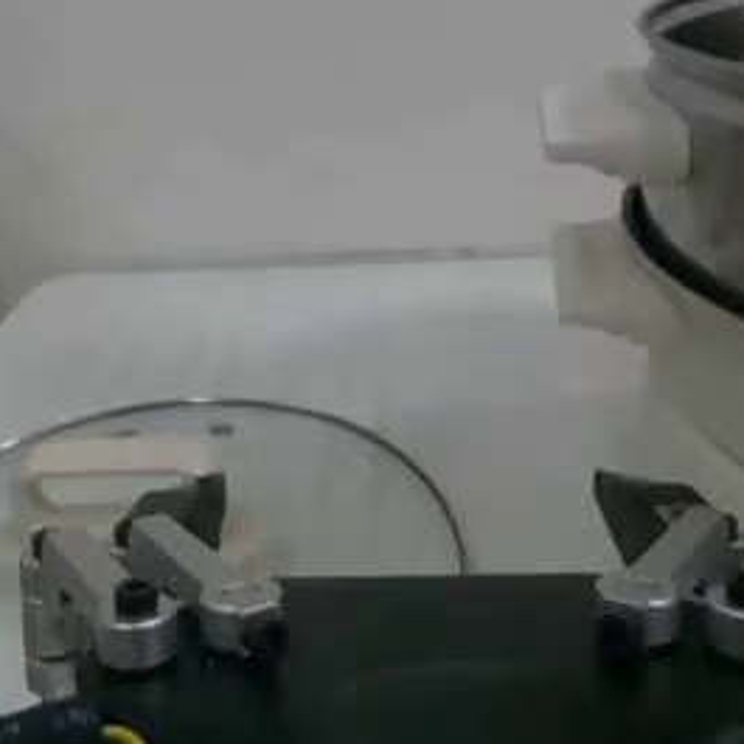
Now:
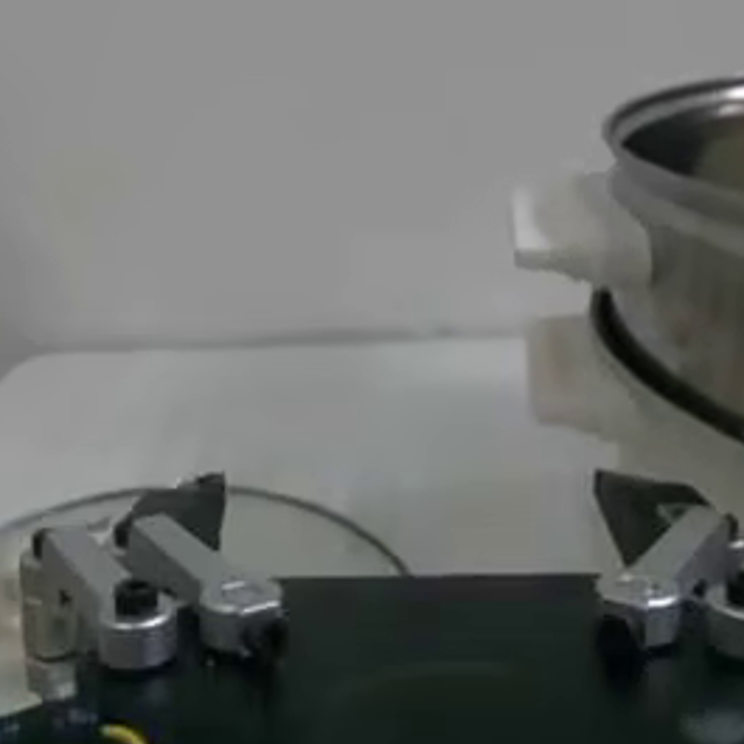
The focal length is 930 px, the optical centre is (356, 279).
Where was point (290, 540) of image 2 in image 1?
[316, 461]
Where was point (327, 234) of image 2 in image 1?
[348, 151]
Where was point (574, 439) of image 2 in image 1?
[605, 344]
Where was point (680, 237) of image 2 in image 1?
[721, 126]
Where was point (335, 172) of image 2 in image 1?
[357, 87]
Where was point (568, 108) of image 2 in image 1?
[597, 19]
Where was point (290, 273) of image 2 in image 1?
[311, 191]
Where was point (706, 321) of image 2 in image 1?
out of view
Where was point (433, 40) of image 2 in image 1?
out of view
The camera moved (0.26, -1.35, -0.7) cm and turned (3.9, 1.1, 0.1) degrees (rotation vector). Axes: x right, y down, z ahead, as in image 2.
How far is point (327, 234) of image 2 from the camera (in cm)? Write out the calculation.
In image 1: (348, 151)
Lens distortion: small
With the camera's turn undone = (348, 151) rotated by (-3.9, -1.1, -0.1) degrees = (330, 215)
Parallax in y = 215 - 234 = -19 px
Pixels from centre = 215 - 279 = -64 px
Depth = (focal length × move down - pixels from centre × move ahead) / parallax = (930 × (-1.35) - (-64) × (-0.7)) / (-19) = (-1255.5 - 44.8) / (-19) = -1300.3 / (-19) = 68.4 cm
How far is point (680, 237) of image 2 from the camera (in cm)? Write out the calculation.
In image 1: (721, 126)
Lens distortion: small
With the camera's turn undone = (721, 126) rotated by (-3.9, -1.1, -0.1) degrees = (697, 191)
Parallax in y = 191 - 237 = -46 px
Pixels from centre = 191 - 279 = -88 px
Depth = (focal length × move down - pixels from centre × move ahead) / parallax = (930 × (-1.35) - (-88) × (-0.7)) / (-46) = (-1255.5 - 61.6) / (-46) = -1317.1 / (-46) = 28.6 cm
